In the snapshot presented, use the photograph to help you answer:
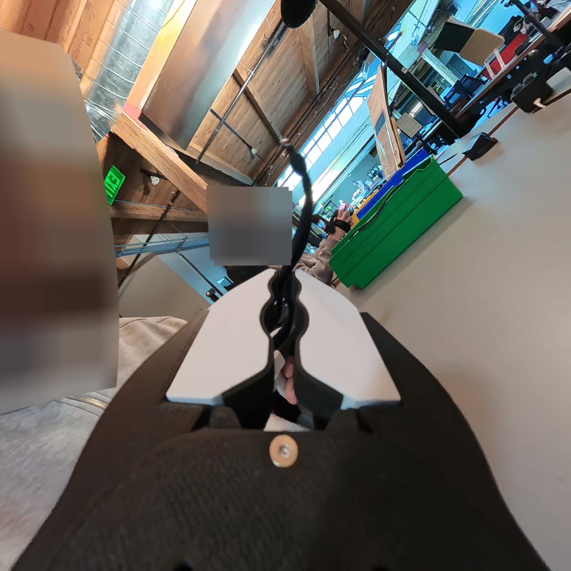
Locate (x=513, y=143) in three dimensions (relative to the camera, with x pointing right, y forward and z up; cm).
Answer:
(44.2, 46.4, 27.5)

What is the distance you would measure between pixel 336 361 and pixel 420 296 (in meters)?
0.293

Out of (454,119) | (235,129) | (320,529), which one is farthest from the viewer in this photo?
(235,129)

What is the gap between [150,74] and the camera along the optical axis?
2.043 meters

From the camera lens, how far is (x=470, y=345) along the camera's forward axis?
0.197 metres

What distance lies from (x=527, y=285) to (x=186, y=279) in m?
4.726

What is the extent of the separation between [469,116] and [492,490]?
12.251 feet

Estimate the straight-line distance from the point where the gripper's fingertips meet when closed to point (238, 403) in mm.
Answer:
88

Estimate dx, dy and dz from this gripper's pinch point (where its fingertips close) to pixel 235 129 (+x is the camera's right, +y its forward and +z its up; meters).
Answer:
(-0.932, 4.286, 2.873)

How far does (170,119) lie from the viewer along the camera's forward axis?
2.170 meters

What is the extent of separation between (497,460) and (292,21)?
6.985 feet

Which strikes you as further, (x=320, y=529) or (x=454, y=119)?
(x=454, y=119)

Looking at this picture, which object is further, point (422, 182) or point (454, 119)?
point (454, 119)

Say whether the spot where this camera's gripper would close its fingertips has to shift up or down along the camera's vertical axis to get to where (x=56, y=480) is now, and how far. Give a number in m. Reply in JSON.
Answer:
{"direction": "down", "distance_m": 0.168}

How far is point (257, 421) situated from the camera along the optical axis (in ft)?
0.711

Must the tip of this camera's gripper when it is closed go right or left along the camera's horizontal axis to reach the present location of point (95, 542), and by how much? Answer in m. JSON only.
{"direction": "left", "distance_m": 0.030}

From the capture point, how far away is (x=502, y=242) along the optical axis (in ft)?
0.863

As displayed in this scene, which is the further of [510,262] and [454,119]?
[454,119]

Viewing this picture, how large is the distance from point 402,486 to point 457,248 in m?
0.373

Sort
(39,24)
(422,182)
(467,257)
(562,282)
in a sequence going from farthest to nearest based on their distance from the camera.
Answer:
(39,24) > (422,182) > (467,257) > (562,282)

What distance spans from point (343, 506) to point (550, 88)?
2.716 ft

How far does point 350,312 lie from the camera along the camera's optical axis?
0.317 ft

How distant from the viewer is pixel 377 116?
124.0 centimetres

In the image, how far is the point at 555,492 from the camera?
0.104 metres

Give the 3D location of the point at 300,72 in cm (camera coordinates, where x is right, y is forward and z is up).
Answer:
(30.2, 471.6, 420.1)

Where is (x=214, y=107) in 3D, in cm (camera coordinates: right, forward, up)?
(-107.5, 361.4, 268.5)

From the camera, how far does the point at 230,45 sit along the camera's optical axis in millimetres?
1950
